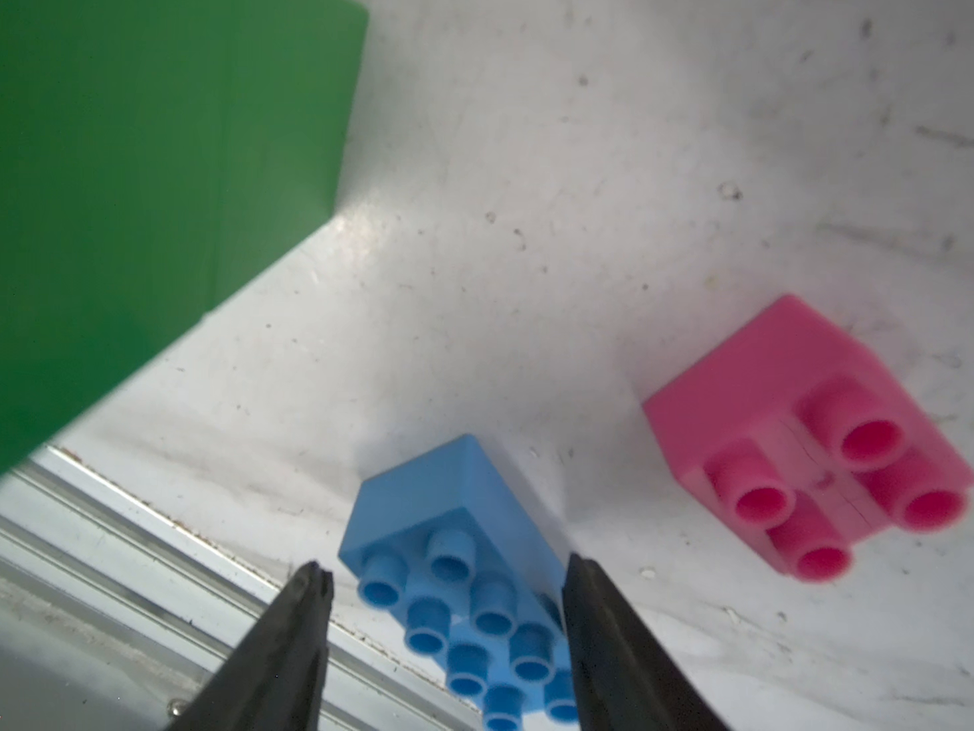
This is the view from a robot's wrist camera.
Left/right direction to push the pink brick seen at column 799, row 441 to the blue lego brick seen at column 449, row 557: left.
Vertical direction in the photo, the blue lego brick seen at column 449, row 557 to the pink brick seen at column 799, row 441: up.
